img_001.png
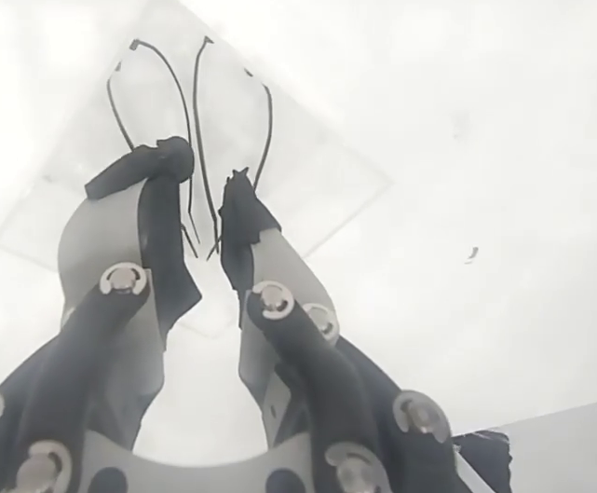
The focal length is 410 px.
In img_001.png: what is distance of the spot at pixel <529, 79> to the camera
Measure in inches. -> 7.4
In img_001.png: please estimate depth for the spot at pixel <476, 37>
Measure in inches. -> 6.6
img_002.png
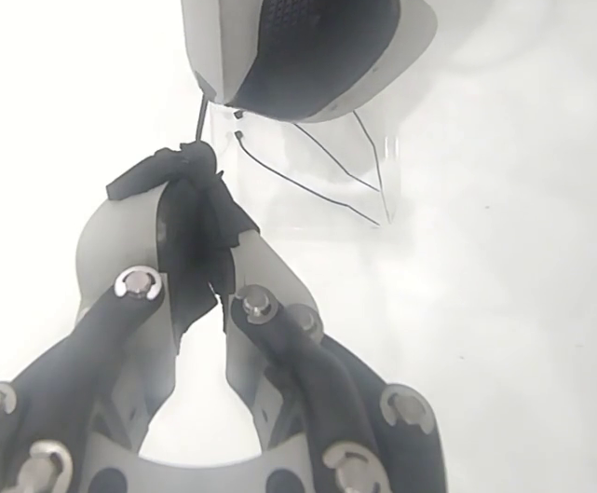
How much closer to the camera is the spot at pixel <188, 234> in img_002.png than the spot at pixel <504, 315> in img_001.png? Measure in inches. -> 7.0
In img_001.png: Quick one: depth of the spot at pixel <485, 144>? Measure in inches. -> 8.0
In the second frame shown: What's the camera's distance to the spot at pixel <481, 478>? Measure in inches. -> 10.4
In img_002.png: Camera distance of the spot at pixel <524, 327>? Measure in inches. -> 9.8
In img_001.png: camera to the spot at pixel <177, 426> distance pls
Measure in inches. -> 11.6
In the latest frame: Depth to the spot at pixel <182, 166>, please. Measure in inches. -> 4.7
